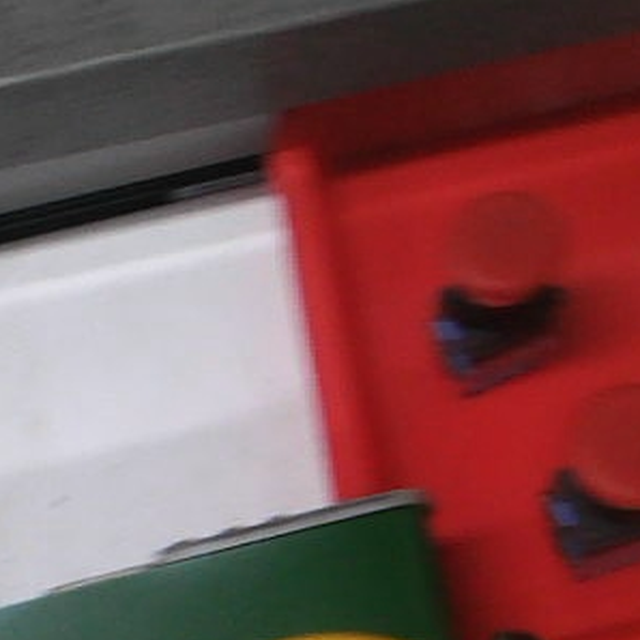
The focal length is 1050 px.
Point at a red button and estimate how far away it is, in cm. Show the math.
Position in the image: (638, 432)
Endpoints: (636, 385), (636, 507)
Apparent size = 507 - 385 = 122 px
Actual size ≈ 3.6 cm
Distance from the camera = focal length × actual size / apparent size = 1050 × 3.6 / 122 = 31.0 cm
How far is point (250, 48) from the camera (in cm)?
35.6
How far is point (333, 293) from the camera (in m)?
0.38
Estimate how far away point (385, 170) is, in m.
0.44
